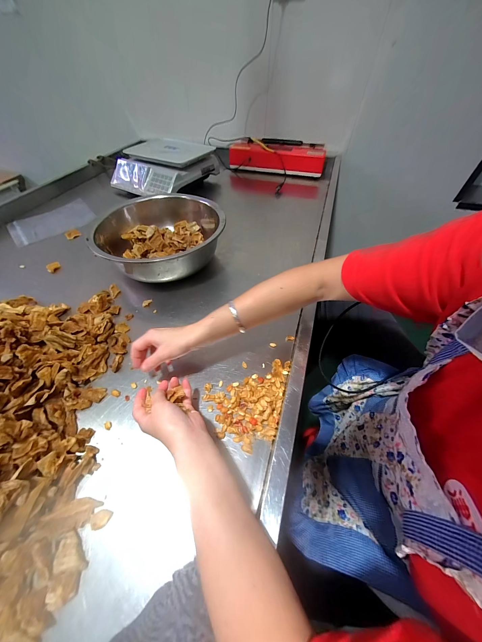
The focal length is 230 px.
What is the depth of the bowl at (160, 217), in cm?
63.9
